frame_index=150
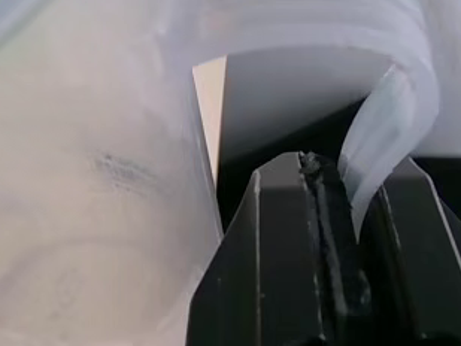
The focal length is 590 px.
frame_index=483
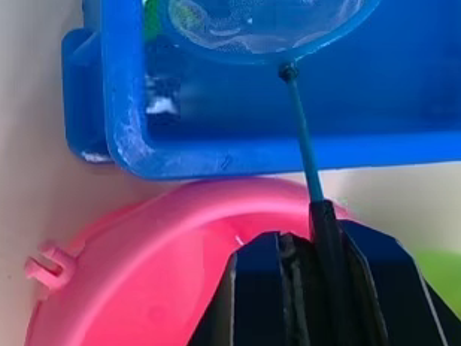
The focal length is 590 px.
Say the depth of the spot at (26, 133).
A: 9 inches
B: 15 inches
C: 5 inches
A: 9 inches
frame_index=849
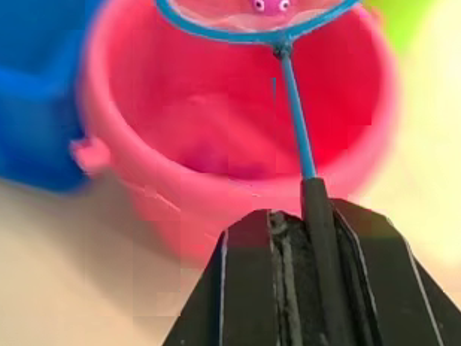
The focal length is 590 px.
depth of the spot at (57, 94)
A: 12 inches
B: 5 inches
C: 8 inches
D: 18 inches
C: 8 inches
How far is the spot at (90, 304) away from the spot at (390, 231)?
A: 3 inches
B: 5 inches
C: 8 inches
C: 8 inches
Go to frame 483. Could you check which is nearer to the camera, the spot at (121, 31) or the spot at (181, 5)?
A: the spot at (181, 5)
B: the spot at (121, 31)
B: the spot at (121, 31)
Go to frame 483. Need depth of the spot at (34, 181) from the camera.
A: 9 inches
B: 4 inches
A: 9 inches
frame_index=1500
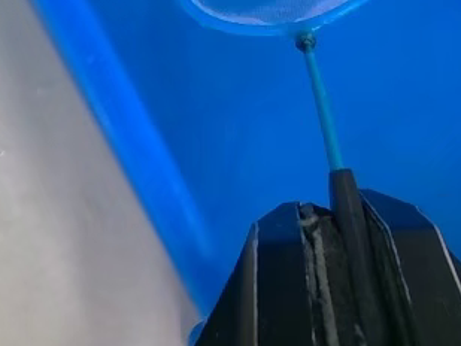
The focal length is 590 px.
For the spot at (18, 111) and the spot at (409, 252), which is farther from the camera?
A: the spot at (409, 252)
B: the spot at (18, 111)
B: the spot at (18, 111)
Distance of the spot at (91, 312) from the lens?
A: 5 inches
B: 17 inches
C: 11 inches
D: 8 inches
D: 8 inches
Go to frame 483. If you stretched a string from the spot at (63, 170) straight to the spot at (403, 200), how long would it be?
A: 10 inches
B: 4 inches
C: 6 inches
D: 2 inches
C: 6 inches
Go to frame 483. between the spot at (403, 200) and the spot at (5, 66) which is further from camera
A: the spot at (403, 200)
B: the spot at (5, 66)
A: the spot at (403, 200)
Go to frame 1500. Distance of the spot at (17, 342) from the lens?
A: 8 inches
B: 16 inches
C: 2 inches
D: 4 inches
A: 8 inches
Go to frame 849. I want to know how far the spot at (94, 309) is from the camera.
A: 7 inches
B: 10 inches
B: 10 inches
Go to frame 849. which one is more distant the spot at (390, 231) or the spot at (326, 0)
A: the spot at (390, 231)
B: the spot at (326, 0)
B: the spot at (326, 0)
